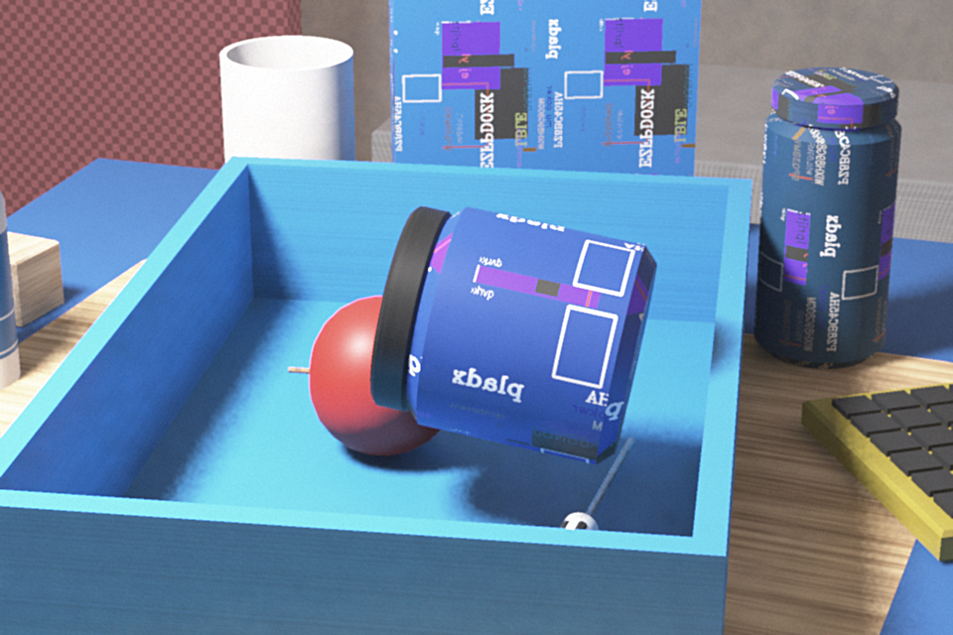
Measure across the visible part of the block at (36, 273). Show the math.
Real span ~ 4.0 cm
Endpoints: (33, 237), (40, 317)
Span in the image = sqrt((40 - 33)**2 + (317 - 237)**2) = 80 px
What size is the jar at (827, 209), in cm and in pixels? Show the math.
Real span ~ 14.1 cm
Endpoints: (819, 369), (836, 67)
Span in the image = sqrt((836 - 819)**2 + (369 - 67)**2) = 302 px
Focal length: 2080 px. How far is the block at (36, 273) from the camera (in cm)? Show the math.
Distance from the camera = focal length * real span / span in the image = 2080 * 4.0 / 80 = 104.0 cm
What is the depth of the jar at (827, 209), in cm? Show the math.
Distance from the camera = focal length * real span / span in the image = 2080 * 14.1 / 302 = 97.1 cm
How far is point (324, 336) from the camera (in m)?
0.87
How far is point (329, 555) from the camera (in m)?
0.69
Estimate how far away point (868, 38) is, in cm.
379.5
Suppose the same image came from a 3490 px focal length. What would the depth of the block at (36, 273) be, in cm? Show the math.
Distance from the camera = focal length * real span / span in the image = 3490 * 4.0 / 80 = 174.5 cm
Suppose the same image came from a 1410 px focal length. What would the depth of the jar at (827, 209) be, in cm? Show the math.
Distance from the camera = focal length * real span / span in the image = 1410 * 14.1 / 302 = 65.8 cm
